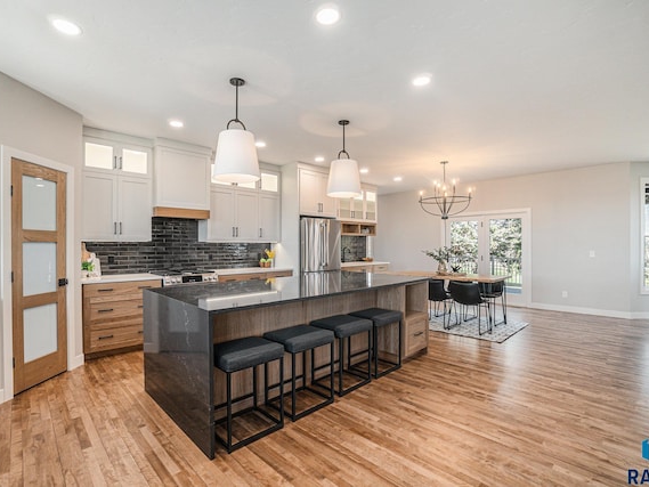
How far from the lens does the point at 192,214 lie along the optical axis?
4.67 metres

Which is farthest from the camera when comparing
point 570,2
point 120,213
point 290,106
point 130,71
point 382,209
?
point 382,209

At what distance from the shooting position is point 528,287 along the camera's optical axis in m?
6.89

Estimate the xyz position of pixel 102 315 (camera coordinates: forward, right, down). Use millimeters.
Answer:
(3739, -2477, 799)

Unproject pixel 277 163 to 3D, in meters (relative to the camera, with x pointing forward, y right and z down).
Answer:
(5.85, -0.81, -1.37)

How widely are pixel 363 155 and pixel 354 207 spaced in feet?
5.81

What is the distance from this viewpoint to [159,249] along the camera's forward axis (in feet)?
15.4

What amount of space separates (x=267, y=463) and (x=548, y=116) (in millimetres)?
4165

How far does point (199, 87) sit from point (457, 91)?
2296 millimetres

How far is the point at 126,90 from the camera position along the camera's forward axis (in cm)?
305

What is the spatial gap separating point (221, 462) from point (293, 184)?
174 inches

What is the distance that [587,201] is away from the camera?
6246 mm

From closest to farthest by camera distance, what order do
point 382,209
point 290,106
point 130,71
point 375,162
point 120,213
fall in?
point 130,71
point 290,106
point 120,213
point 375,162
point 382,209

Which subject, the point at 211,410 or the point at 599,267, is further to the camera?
the point at 599,267

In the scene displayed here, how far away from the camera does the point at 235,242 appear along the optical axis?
538 centimetres

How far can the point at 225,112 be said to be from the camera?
140 inches

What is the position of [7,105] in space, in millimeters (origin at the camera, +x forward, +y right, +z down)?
(2757, -2626, -1142)

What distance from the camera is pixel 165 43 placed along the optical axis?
2.33 meters

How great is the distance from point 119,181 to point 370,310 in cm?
340

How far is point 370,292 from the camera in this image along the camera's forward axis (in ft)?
12.2

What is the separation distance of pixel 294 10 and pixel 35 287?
3.21 m

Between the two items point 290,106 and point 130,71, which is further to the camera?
point 290,106
